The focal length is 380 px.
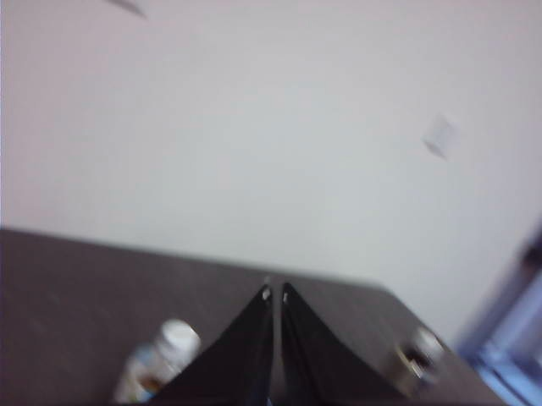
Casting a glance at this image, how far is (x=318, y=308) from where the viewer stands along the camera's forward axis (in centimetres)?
94.9

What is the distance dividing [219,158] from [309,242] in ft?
1.210

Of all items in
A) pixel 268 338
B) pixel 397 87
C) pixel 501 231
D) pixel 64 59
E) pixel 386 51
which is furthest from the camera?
pixel 501 231

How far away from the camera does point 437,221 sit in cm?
122.2

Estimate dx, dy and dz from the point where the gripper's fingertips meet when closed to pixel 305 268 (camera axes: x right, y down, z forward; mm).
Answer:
(79, 156, 971)

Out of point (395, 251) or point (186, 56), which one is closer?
point (186, 56)

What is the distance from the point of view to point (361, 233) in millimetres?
1118

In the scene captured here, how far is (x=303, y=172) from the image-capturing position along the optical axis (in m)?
0.940

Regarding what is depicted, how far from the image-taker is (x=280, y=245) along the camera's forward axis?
1020mm

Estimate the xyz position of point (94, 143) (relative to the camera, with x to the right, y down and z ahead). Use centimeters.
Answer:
(-34.1, -11.3, 72.2)

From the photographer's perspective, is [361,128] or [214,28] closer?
[214,28]

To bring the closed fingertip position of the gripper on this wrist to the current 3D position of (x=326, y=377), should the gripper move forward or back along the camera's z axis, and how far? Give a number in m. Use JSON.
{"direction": "back", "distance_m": 0.051}

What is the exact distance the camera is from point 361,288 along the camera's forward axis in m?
1.185

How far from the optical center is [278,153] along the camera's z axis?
0.887 metres

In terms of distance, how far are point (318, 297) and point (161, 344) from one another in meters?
0.707

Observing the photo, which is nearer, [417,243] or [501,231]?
[417,243]

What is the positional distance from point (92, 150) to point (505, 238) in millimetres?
1385

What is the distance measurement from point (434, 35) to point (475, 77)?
0.634 feet

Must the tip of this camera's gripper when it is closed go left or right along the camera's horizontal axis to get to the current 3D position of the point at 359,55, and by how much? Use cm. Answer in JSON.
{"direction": "right", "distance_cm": 18.1}

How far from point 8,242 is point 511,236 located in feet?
5.042

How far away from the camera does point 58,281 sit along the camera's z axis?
65.5 centimetres

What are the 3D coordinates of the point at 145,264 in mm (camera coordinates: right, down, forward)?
(-277, 128, 809)

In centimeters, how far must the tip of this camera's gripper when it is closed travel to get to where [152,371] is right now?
26.6

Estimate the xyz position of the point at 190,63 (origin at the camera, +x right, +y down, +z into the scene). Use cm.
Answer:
(-16.1, -26.2, 72.2)

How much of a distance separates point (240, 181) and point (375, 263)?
0.560 meters

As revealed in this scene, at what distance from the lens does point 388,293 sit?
4.069ft

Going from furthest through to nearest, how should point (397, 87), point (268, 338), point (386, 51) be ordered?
point (397, 87) > point (386, 51) > point (268, 338)
